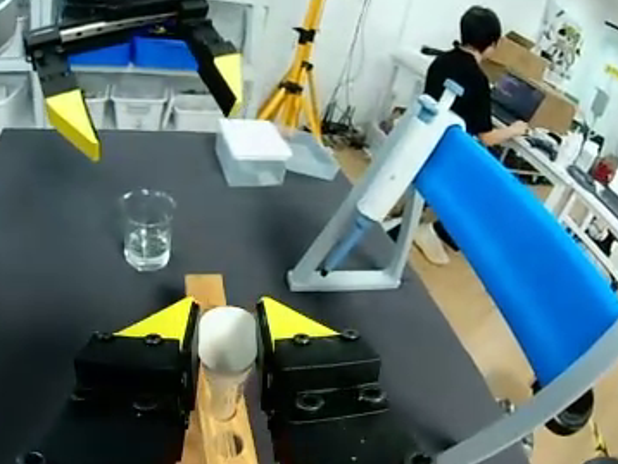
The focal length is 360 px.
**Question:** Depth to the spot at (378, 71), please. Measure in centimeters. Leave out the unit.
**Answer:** 267.0

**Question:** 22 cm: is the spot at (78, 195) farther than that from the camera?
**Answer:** yes

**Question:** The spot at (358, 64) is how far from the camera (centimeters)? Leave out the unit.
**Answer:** 256.1

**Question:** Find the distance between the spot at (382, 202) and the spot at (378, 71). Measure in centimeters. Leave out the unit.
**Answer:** 269.0

